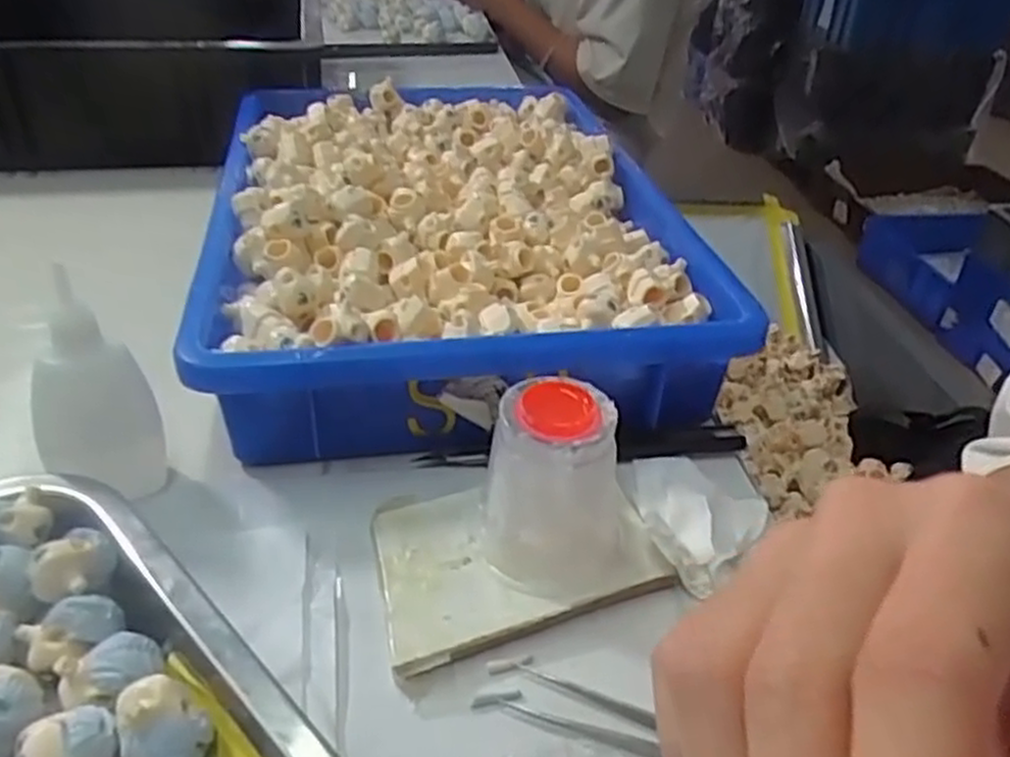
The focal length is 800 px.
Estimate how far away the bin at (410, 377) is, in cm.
46.6
